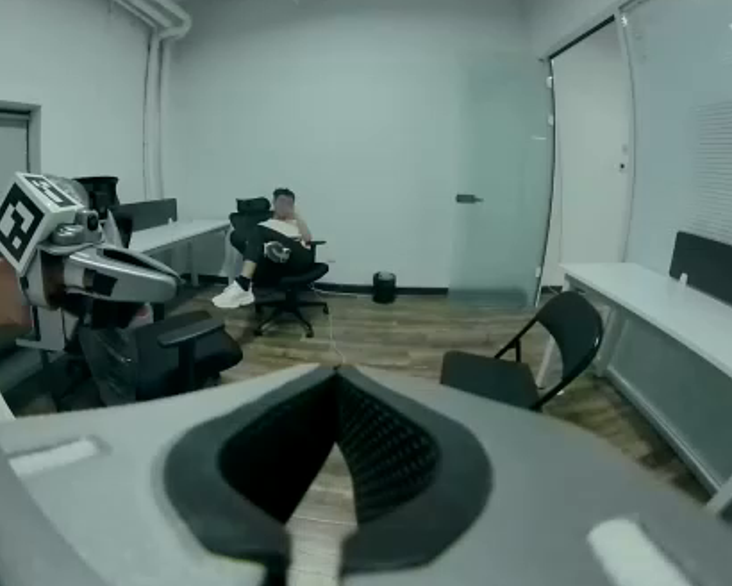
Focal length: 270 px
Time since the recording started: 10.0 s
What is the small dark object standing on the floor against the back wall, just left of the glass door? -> A black trash bin
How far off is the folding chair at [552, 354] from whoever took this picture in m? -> 1.45
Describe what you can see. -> Beyond your gripper is an office room with a wood-look floor, white desks, dark chairs, a person sitting by the back wall, and another gripper-like device with a black-and-white marker cube on the left.
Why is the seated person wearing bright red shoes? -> The seated person's shoes are white, not red.
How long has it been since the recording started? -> It has been 10.0 s since the recording started.
